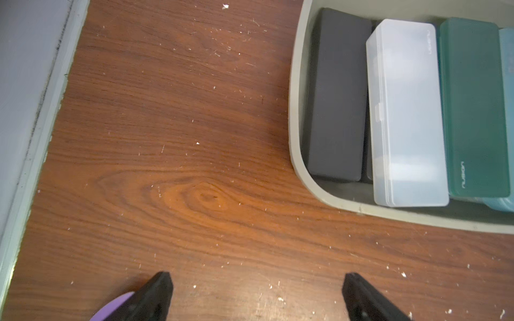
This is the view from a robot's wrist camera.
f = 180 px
would 20cm of forward travel leave the gripper short of the storage box located at column 407, row 139
Yes or no?
no
does the tool need to go right to center on the storage box located at column 407, row 139
Yes or no?
yes
In its own camera frame, must the tool tip rise or drop to point straight at the storage box located at column 407, row 139?
In the camera picture, the vertical way to aim at the storage box located at column 407, row 139 is up.
